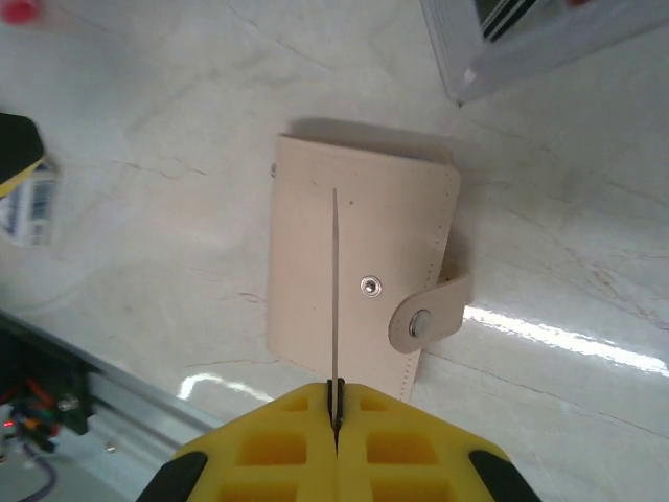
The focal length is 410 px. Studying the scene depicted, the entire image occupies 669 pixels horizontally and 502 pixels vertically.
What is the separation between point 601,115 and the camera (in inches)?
5.08

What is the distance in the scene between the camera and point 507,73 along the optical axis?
138 millimetres

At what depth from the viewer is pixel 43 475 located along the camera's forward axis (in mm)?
417

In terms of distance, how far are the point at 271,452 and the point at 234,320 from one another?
0.539 ft

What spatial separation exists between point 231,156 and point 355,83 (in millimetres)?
73

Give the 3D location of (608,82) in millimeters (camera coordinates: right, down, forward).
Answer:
(87, -53, 126)

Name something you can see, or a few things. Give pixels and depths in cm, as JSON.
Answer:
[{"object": "tan wallet", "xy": [355, 251], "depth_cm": 16.5}]

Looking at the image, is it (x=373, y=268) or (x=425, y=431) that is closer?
(x=425, y=431)

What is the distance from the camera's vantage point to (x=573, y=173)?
0.448 feet

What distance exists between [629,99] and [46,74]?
0.302 m

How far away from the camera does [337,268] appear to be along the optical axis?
0.171 m

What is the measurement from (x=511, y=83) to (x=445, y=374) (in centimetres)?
11.8

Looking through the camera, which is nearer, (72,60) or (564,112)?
(564,112)

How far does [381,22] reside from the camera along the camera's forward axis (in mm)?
153

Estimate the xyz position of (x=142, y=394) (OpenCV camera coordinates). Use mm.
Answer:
(-135, 103, 296)

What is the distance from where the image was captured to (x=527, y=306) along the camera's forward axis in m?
0.155

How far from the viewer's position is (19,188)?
0.265 m

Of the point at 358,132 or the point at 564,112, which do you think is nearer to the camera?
the point at 564,112
